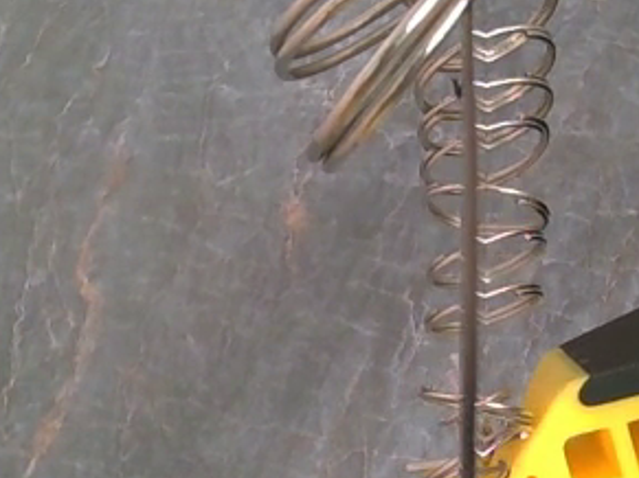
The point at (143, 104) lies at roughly 49cm from the camera.
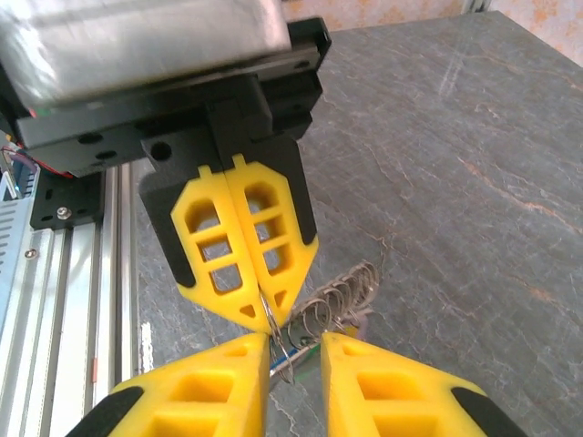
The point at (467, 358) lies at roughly 29cm from the camera.
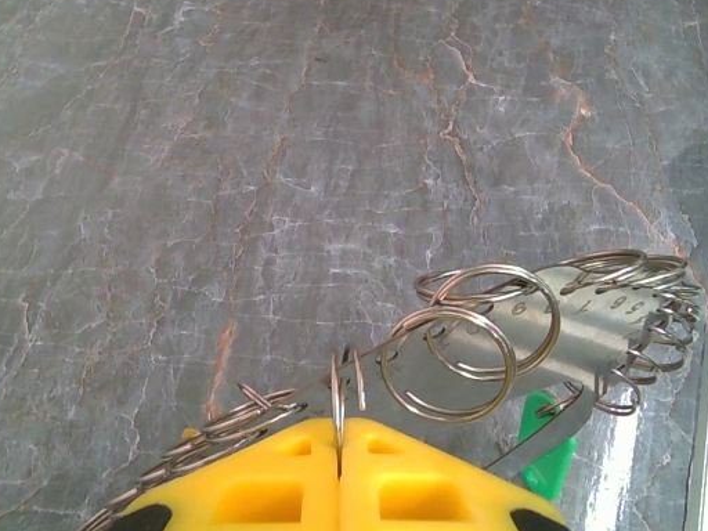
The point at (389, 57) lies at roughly 33cm from the camera.
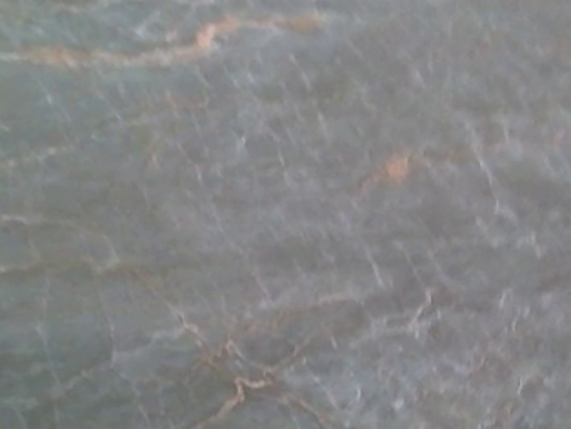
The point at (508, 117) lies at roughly 43cm from the camera.
